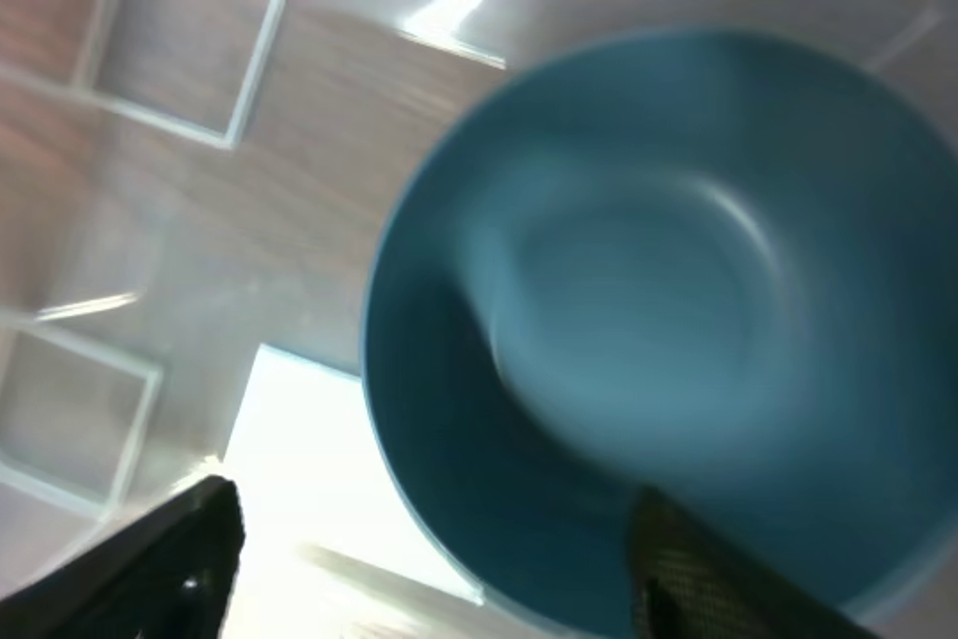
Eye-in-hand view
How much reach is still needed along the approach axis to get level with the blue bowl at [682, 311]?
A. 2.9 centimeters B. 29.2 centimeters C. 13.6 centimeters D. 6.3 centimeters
C.
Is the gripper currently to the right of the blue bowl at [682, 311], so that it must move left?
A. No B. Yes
A.
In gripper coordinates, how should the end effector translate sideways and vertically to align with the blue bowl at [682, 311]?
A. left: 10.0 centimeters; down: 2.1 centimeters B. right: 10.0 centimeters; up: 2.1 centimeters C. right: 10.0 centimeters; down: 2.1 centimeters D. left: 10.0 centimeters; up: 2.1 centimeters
C.
